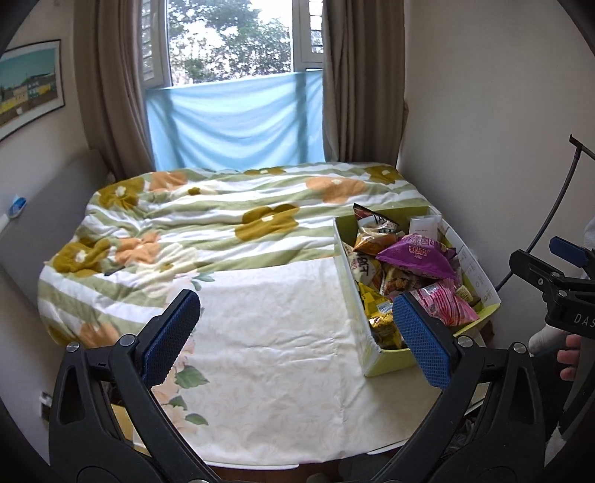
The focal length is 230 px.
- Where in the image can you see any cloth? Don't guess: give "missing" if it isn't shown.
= (x=275, y=356)
